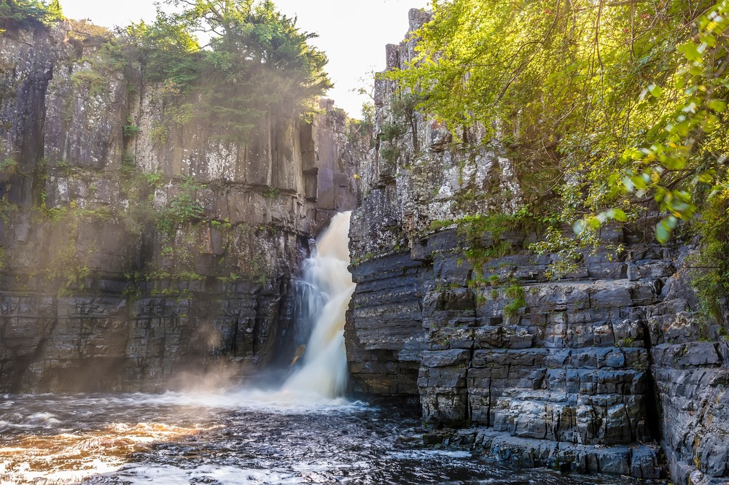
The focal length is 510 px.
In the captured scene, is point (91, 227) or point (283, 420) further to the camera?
point (91, 227)

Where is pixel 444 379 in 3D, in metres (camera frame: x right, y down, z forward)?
(1.98, 3.41, 12.55)

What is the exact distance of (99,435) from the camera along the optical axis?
41.8 feet

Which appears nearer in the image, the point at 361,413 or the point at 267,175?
the point at 361,413

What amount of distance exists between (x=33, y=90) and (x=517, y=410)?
2459 centimetres

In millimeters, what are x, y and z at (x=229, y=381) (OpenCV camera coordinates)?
(-5986, 6197, 22484)

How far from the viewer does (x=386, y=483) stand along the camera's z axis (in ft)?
30.0

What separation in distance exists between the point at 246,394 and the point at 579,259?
15.3 m

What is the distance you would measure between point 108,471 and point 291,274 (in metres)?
16.3

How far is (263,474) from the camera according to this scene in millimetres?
9617

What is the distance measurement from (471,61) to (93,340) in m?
19.3

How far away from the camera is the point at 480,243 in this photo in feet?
46.2

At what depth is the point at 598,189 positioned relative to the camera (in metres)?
7.54

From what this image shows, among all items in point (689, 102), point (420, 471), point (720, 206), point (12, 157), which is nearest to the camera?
point (689, 102)

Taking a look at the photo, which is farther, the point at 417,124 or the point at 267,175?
the point at 267,175

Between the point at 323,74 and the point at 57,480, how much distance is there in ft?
72.5

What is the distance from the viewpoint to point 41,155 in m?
22.6

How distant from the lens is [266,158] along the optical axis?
2584cm

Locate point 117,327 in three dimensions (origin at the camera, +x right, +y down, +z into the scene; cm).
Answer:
(-1056, 365, 2162)

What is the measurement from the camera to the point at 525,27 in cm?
827

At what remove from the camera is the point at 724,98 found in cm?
584

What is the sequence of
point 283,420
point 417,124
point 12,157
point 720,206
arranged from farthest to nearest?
point 12,157, point 417,124, point 283,420, point 720,206

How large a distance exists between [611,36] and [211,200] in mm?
19929
